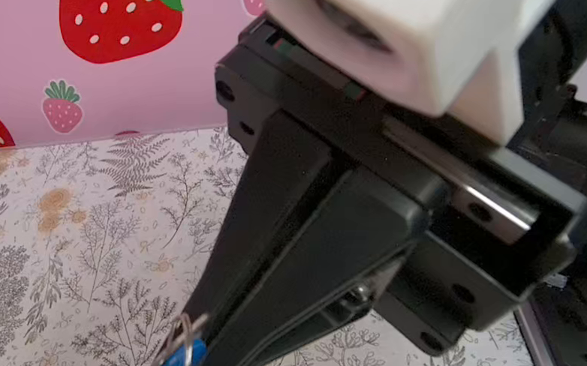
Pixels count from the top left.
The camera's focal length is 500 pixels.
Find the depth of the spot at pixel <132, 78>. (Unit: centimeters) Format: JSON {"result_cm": 70.4}
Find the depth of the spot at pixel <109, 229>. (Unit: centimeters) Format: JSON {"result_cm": 56.2}
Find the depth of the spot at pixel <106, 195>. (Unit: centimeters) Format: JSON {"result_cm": 60.6}
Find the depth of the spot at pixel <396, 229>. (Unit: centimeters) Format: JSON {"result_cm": 12.6}
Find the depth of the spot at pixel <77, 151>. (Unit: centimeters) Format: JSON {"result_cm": 68.2}
